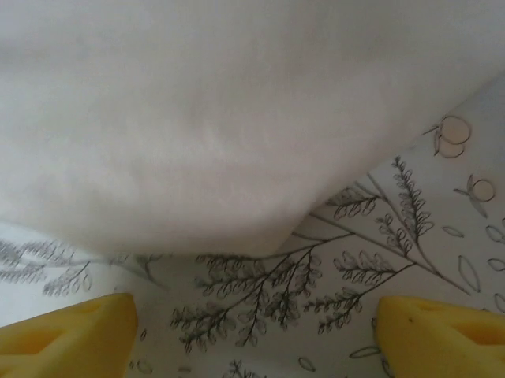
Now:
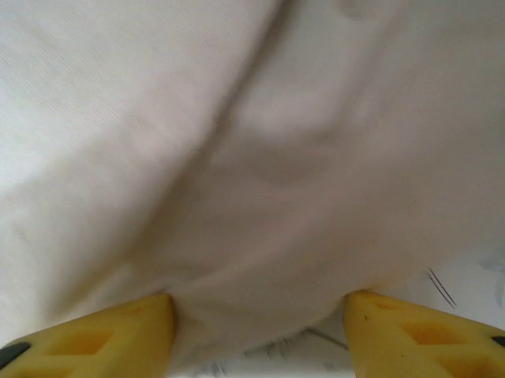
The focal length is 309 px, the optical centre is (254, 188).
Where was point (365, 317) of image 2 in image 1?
on the gripper
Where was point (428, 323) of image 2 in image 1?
on the gripper
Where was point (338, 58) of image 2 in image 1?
out of view
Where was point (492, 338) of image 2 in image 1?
on the gripper
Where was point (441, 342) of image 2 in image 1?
on the gripper
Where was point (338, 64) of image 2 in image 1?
out of view
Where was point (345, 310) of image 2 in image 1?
on the gripper
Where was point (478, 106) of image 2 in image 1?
out of view
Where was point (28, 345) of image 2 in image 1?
on the gripper
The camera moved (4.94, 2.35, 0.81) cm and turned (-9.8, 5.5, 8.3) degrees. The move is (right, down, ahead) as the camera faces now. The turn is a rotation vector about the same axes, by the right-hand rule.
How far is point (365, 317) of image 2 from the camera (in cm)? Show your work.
Same point in image 1: it moves with the camera, so can't triangulate
Estimated depth: about 7.6 cm
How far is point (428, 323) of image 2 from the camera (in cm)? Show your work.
Same point in image 1: it moves with the camera, so can't triangulate
Estimated depth: about 7.0 cm
